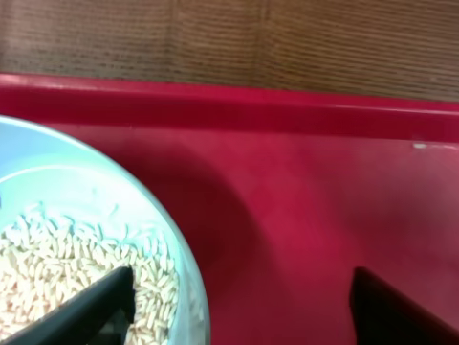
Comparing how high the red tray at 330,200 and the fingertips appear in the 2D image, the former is higher.
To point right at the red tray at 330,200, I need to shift 3.9 cm right and 0.2 cm up.
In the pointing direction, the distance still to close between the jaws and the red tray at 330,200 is 4.6 cm.
